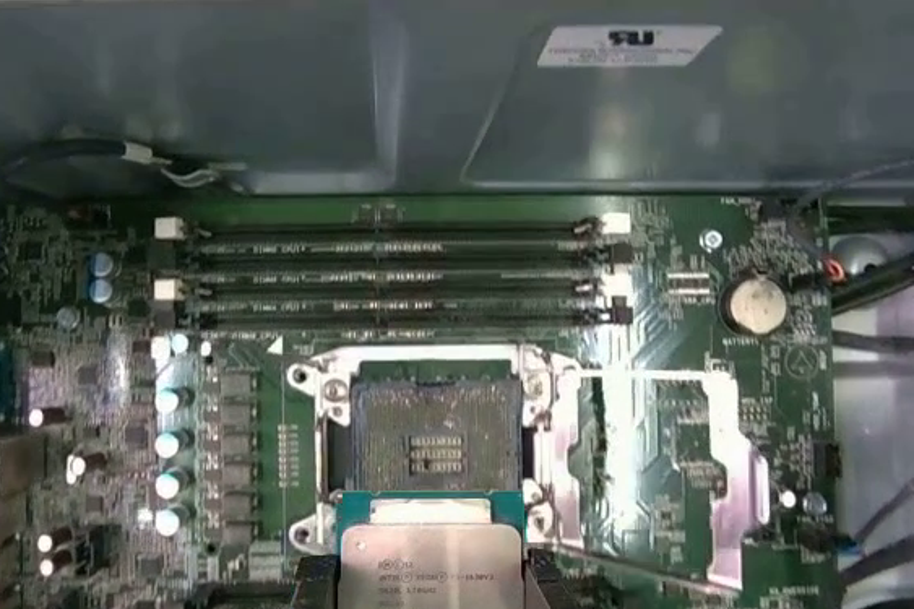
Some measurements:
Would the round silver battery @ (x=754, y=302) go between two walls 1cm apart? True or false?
False
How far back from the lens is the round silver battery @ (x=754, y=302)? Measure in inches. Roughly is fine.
9
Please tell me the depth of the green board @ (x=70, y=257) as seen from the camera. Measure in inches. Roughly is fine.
9
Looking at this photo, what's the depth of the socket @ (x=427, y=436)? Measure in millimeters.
224
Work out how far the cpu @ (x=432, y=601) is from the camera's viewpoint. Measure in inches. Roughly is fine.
6
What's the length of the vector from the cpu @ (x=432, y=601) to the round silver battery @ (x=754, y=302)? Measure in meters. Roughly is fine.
0.16
